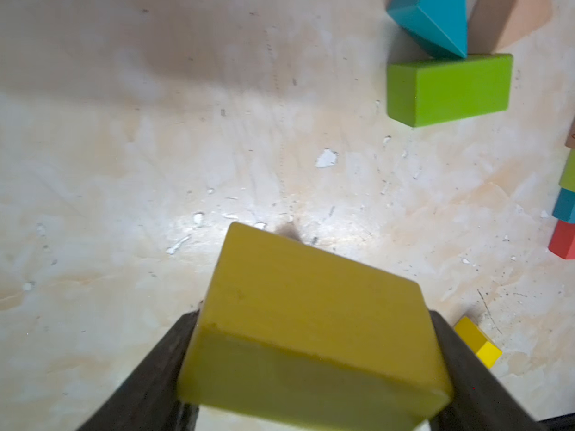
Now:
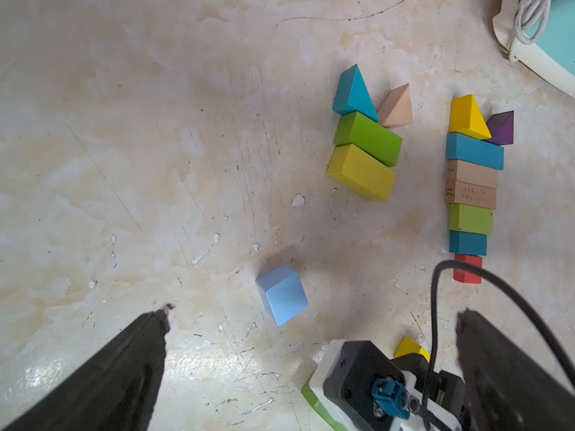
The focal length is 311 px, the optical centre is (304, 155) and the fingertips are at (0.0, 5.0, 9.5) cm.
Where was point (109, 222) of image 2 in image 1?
[27, 208]
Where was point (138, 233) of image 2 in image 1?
[76, 219]
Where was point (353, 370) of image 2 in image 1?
out of view
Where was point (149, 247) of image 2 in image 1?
[99, 237]
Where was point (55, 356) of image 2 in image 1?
[7, 364]
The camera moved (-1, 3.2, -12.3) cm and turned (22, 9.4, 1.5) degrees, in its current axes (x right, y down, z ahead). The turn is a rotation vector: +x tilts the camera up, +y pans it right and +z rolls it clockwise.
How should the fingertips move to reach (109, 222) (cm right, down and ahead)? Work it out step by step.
Same point in image 1: (27, 208)
Lens distortion: small
Without the rotation = (27, 208) rotated by (-22, -9.4, -1.5) degrees = (-148, 388)
Shift in x = -148 - 109 = -257 px
Pixels from centre = -148 - 304 = -452 px
Depth = (focal length · move right - pixels from centre · move ahead) / shift = (311 · (-1) - (-452) · (-12.3)) / (-257) = (-311 - 5559.6) / (-257) = -5870.6 / (-257) = 22.8 cm
Right of the camera ≈ -14.4 cm
Down from the camera ≈ 4.6 cm
From the fingertips = (right, down, depth) - fingertips = (-14.4, 4.6, 22.8) - (0.0, 5.0, 9.5) = (-14.4, -0.4, 13.3) cm
Between the fingers? no
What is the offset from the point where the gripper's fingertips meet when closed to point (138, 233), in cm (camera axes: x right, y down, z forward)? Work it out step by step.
Same point in image 1: (76, 219)
Lens distortion: small
Without the rotation = (76, 219) rotated by (-22, -9.4, -1.5) degrees = (-71, 398)
Shift in x = -71 - 138 = -209 px
Pixels from centre = -71 - 304 = -375 px
Depth = (focal length · move right - pixels from centre · move ahead) / shift = (311 · (-1) - (-375) · (-12.3)) / (-209) = (-311 - 4612.5) / (-209) = -4923.5 / (-209) = 23.6 cm
Right of the camera ≈ -12.7 cm
Down from the camera ≈ 5.5 cm
From the fingertips = (right, down, depth) - fingertips = (-12.7, 5.5, 23.6) - (0.0, 5.0, 9.5) = (-12.7, 0.5, 14.1) cm
Between the fingers? no
